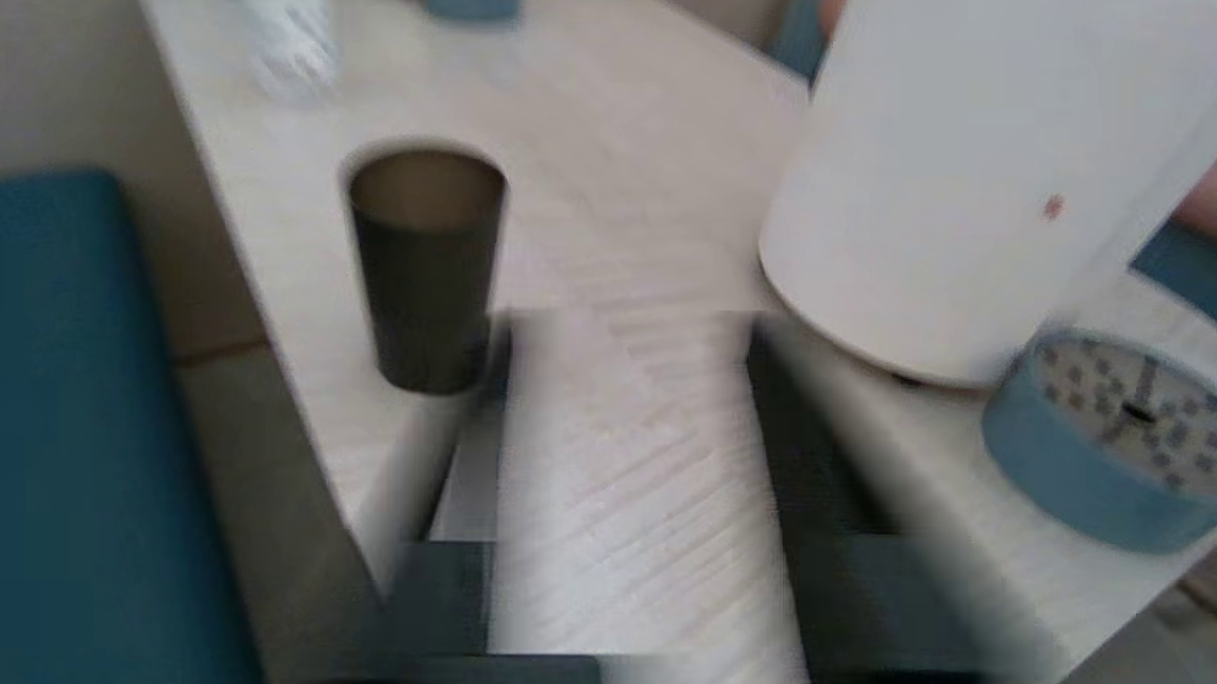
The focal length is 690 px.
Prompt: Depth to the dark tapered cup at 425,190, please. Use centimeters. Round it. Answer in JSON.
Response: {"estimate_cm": 35}

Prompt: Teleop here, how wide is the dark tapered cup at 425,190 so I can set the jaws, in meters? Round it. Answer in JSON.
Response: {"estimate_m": 0.06}

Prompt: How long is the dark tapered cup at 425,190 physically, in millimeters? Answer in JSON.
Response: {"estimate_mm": 125}

